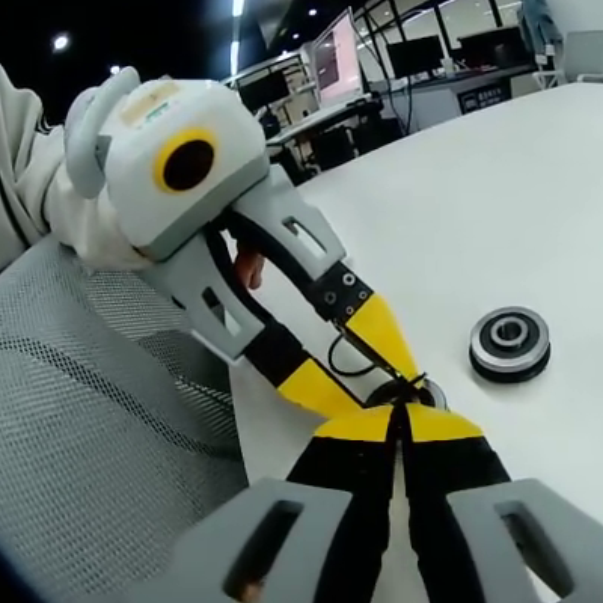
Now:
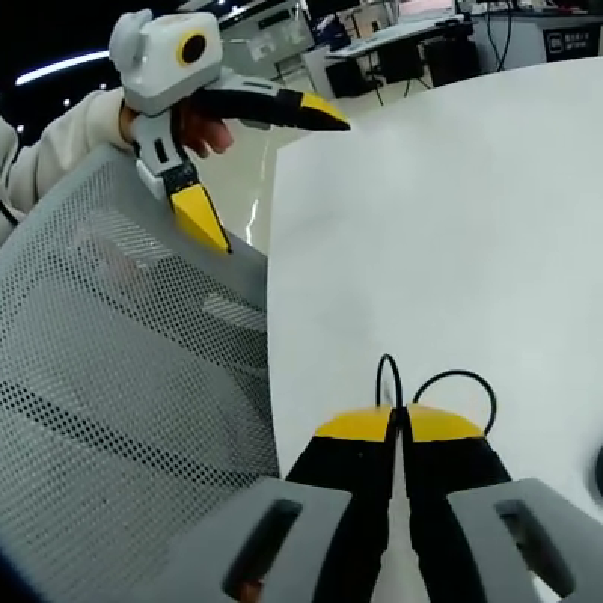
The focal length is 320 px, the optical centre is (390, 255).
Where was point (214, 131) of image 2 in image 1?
moved
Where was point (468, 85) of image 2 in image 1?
[377, 153]
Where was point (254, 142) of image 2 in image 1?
hidden
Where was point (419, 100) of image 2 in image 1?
[337, 172]
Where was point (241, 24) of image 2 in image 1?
hidden
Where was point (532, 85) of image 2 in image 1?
[429, 142]
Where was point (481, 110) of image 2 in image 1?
[384, 170]
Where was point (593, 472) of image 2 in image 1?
[472, 366]
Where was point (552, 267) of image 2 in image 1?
[426, 253]
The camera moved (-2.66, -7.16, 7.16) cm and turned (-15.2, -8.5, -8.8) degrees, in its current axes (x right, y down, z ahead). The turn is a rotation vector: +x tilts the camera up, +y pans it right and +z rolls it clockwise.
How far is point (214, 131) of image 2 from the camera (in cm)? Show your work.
In image 1: it moved, so can't triangulate
Depth by eye ≈ 23.0 cm
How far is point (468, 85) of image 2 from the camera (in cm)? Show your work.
In image 1: (377, 153)
Lens distortion: too large to triangulate
Depth by eye ≈ 48.2 cm
